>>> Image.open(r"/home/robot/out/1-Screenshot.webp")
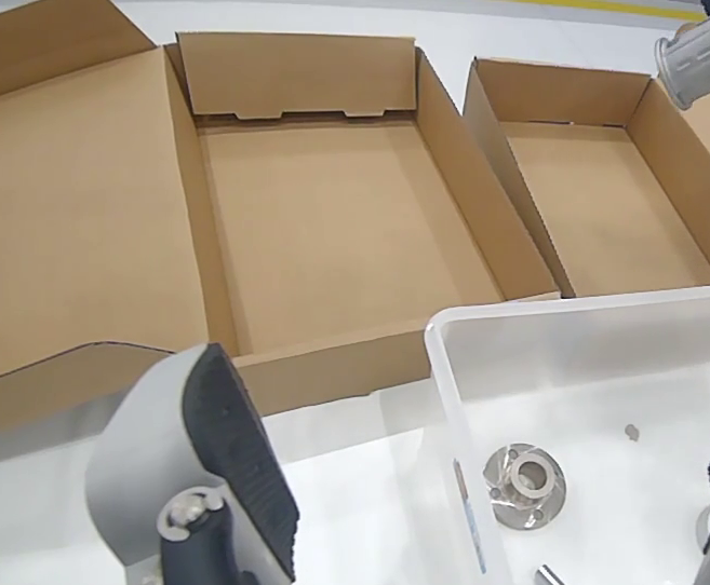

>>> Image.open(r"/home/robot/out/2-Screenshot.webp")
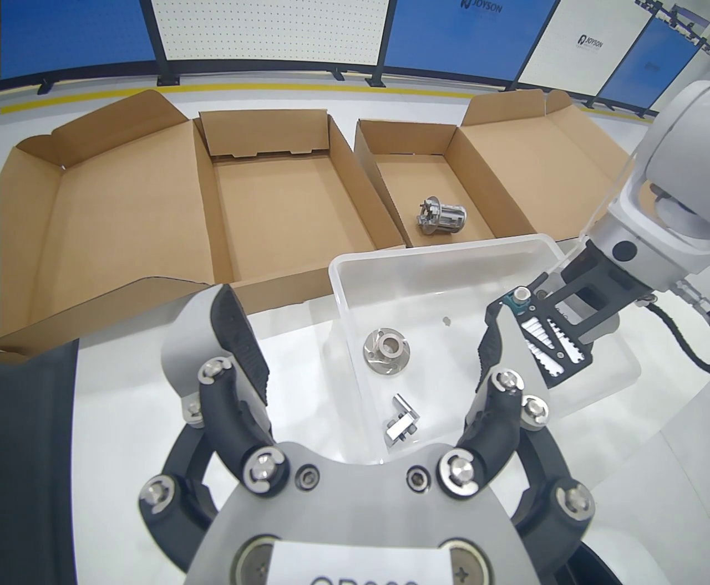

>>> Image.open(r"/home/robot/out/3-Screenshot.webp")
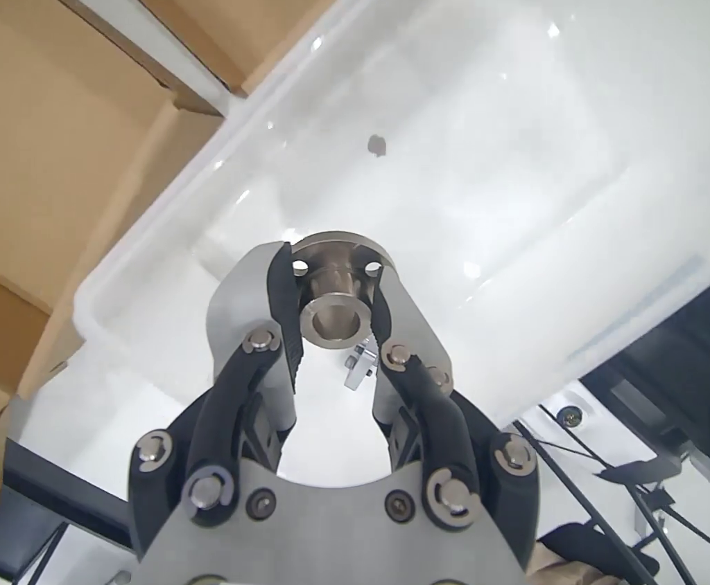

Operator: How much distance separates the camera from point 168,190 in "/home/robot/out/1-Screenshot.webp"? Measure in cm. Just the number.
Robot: 38
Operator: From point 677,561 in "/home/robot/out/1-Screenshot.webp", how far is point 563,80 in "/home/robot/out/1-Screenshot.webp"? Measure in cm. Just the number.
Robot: 47
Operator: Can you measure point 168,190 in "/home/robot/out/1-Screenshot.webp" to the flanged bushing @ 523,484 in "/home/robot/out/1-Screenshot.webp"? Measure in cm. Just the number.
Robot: 30
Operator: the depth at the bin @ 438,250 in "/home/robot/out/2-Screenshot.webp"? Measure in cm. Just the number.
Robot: 31
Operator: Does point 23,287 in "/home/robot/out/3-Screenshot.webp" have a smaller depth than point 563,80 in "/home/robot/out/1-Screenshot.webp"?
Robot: Yes.
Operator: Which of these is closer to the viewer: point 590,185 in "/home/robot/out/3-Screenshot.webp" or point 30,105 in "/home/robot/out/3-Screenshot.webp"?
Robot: point 30,105 in "/home/robot/out/3-Screenshot.webp"
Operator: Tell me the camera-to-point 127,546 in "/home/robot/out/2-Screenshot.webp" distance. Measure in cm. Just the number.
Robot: 20
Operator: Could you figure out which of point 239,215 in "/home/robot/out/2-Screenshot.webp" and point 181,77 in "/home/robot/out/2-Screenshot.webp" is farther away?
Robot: point 181,77 in "/home/robot/out/2-Screenshot.webp"
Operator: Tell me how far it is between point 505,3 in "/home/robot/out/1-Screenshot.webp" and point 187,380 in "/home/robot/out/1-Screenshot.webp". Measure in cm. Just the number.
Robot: 224
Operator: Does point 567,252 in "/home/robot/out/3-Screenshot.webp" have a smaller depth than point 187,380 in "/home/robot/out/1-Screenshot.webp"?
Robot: No.
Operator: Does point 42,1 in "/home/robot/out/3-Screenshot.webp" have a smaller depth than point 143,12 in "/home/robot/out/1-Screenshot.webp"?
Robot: Yes.
